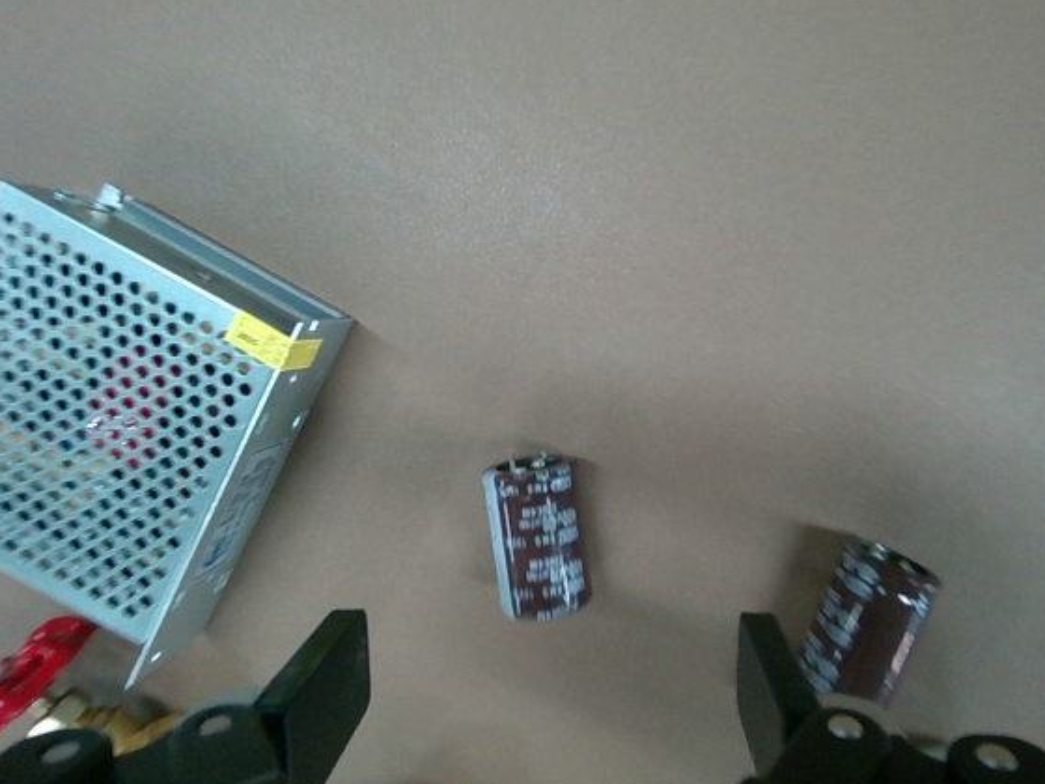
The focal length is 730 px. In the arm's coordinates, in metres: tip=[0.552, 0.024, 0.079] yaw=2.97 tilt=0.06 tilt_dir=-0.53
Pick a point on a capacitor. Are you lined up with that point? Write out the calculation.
Capacitor: pixel (543, 583)
Spot straight below the gripper: (577, 569)
Error right in the picture ≈ -0.011 m
Error up in the picture ≈ -0.003 m
Picture right, in the arm's axes = (cos(yaw), sin(yaw)) = (cos(2.97), sin(2.97)) = (-0.985, 0.171)
Picture up, in the arm's axes = (-sin(yaw), cos(yaw)) = (-0.171, -0.985)
Move = error right * picture right + error up * picture up = -0.011 * (-0.985, 0.171) + (-0.003) * (-0.171, -0.985) = (0.011, 0.001) m
Goal = tip + move = (0.552, 0.024) + (0.011, 0.001) = (0.563, 0.025) m
Distance to move = sqrt(0.011^2 + 0.001^2) = 0.011 m
Lined up (within 0.02 m)? 0.011 < 0.02, so yes
